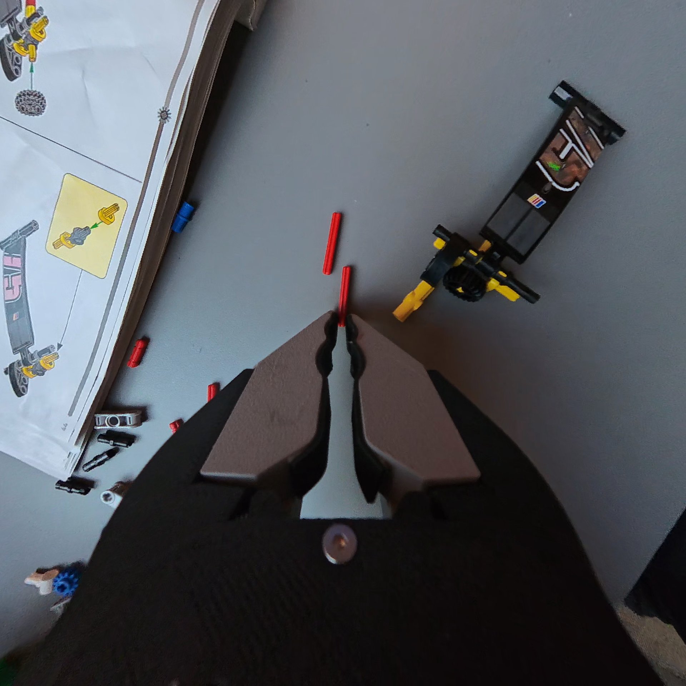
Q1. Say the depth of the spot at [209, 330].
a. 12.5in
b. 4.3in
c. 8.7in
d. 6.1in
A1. d. 6.1in

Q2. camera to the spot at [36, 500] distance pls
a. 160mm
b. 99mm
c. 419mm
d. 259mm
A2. a. 160mm

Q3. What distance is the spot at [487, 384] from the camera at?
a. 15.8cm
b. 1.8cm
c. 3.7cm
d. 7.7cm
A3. a. 15.8cm

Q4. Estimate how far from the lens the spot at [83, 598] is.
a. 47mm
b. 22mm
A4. a. 47mm

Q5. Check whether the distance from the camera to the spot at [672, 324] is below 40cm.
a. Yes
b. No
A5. a. Yes

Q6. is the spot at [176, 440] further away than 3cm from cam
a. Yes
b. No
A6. a. Yes

